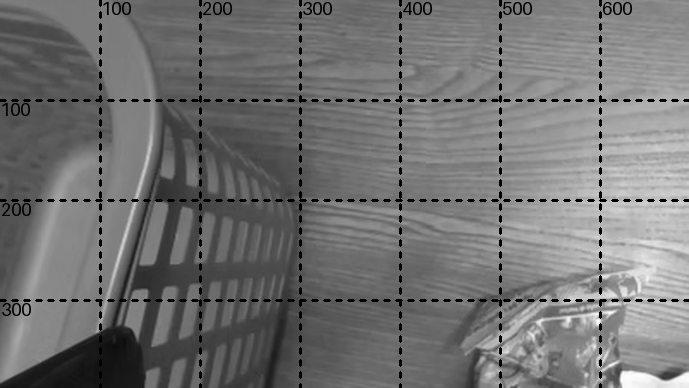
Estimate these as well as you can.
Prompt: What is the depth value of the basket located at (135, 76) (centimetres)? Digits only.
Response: 20.6

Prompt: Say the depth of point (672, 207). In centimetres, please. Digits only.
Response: 39.6

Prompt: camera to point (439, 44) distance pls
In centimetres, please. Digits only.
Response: 46.8

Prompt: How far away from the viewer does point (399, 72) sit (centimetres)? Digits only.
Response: 47.5

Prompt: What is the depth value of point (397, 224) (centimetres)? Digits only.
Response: 46.0

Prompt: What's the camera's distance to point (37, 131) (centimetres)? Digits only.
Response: 47.4

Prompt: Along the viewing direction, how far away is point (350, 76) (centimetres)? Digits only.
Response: 48.8

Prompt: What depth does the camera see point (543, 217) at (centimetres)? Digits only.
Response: 42.5

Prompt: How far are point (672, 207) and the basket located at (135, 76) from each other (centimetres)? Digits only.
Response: 37.9

